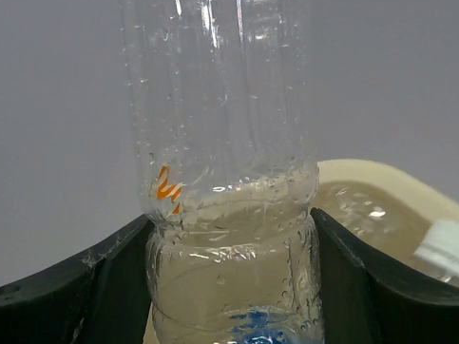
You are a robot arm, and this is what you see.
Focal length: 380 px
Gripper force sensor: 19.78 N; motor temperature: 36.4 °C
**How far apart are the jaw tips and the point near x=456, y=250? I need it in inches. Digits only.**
4

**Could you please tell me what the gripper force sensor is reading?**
The gripper force sensor is reading 19.78 N.

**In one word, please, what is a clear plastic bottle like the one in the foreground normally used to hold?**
Liquid

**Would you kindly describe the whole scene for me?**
A clear, bottle-like plastic object stands between two black gripper fingers, with a small orange marking on its side. Behind it is a rounded beige container with a shiny interior, and a white item sits at the right edge. The background is a plain grey surface.

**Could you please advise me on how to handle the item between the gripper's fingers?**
Grip it gently but steadily, as its thin walls could crumple if squeezed too hard.

